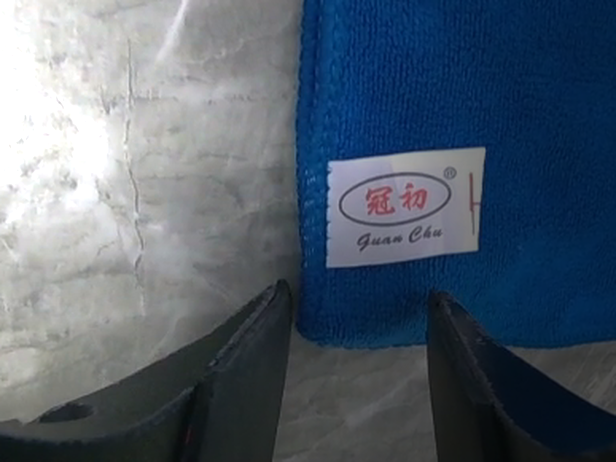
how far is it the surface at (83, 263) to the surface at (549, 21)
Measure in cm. 11.7 centimeters
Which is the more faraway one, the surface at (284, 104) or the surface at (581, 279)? The surface at (581, 279)
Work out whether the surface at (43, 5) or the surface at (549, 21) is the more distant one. The surface at (549, 21)
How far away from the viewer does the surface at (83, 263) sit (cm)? 13.9 centimeters
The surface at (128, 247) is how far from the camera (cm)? 14.0 centimeters
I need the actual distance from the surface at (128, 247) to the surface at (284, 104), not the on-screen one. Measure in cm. 4.6 centimeters
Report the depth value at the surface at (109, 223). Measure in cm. 13.7 centimeters
